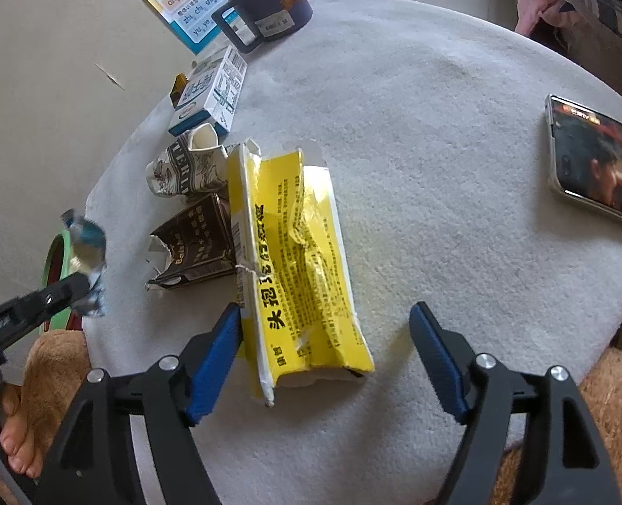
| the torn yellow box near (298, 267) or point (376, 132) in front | The torn yellow box near (298, 267). |
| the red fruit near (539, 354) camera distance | Red fruit not found. |
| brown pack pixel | (194, 240) |
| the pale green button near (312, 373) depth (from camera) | No pale green button in this image. |
